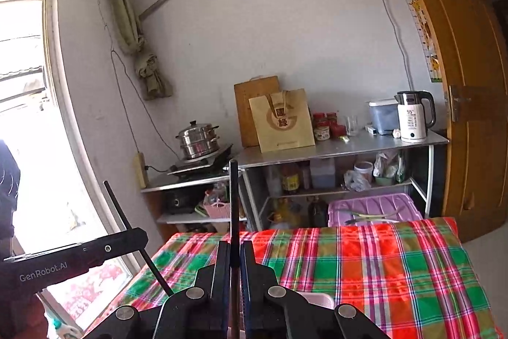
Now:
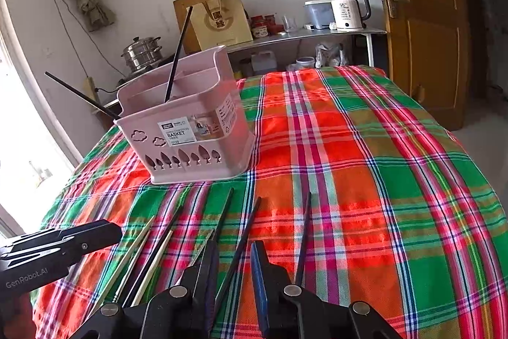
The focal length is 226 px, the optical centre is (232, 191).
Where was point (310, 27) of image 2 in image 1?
[372, 131]
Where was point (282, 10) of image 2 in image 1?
[344, 108]
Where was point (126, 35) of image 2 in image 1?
[183, 112]
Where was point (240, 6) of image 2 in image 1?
[304, 104]
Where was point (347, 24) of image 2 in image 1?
[412, 134]
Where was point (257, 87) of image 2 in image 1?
[333, 260]
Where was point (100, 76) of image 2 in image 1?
[152, 153]
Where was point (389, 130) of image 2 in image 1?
out of view
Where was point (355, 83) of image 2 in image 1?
[434, 265]
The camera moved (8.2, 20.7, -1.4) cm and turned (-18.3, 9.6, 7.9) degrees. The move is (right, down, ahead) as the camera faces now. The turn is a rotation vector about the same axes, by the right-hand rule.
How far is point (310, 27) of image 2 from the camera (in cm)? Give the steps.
In image 1: (372, 131)
Lens distortion: too large to triangulate
Depth ≈ 103.0 cm
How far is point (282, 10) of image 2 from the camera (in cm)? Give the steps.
In image 1: (344, 108)
Lens distortion: too large to triangulate
Depth ≈ 109.8 cm
